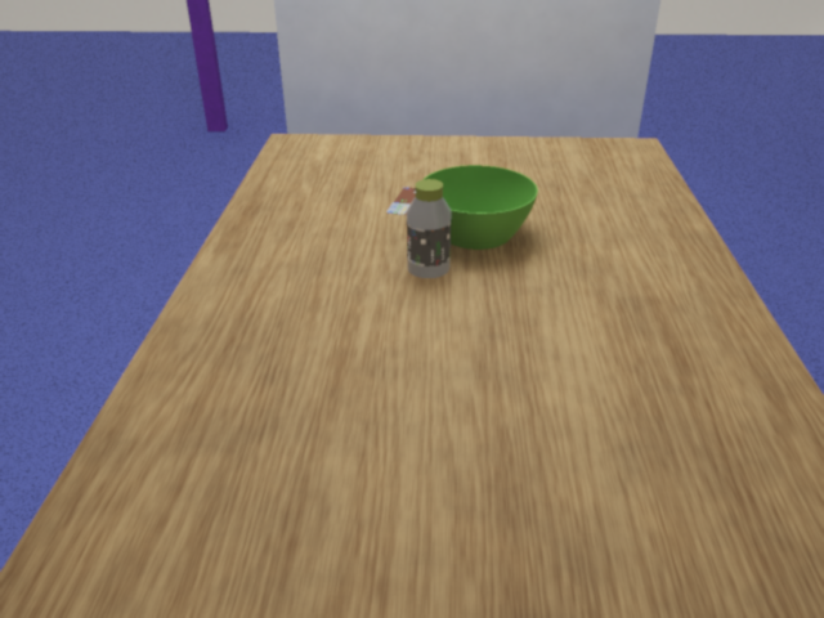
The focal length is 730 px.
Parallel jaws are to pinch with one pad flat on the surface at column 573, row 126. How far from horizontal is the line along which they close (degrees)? 0
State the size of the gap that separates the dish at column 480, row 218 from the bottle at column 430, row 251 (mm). 9
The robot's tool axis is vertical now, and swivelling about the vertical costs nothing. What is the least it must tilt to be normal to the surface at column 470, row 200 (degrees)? 60
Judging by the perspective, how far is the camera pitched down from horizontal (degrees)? 33
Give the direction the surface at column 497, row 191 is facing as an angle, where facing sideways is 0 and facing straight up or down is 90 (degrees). 25
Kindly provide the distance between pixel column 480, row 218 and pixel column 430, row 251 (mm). 73
